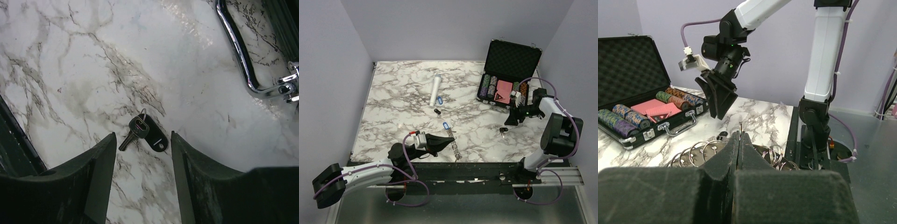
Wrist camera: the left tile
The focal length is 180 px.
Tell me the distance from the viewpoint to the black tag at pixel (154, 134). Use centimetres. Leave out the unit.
20.5
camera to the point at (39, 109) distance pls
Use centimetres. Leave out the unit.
27.2
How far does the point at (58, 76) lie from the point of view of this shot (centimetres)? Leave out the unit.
25.0
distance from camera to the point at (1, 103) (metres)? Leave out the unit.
0.311
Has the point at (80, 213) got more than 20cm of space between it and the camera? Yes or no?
no
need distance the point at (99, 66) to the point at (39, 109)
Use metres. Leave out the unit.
0.126
